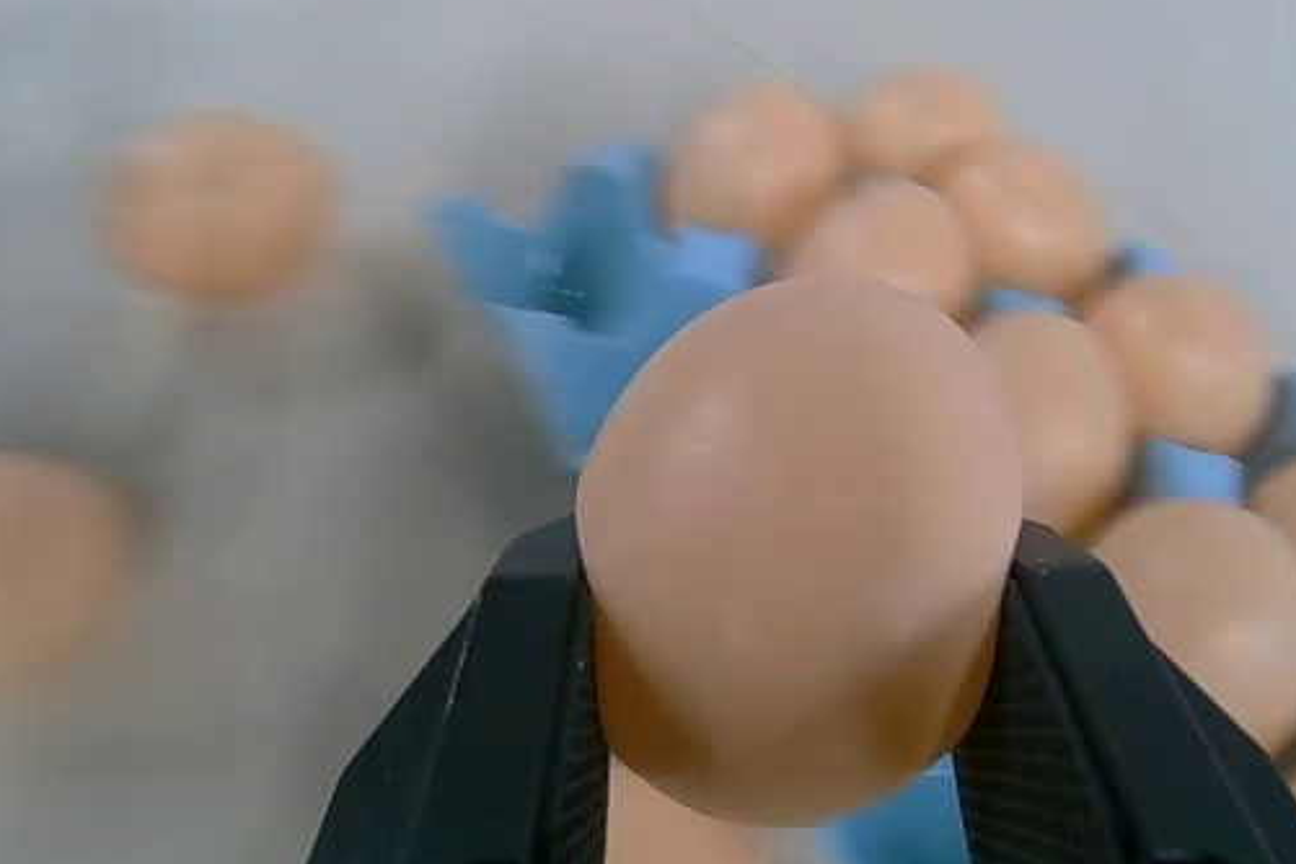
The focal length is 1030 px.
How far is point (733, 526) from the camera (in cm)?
7.4
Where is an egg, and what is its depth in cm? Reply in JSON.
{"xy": [795, 539], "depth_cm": 7.3}
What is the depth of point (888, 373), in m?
0.078
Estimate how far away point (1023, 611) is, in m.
0.074
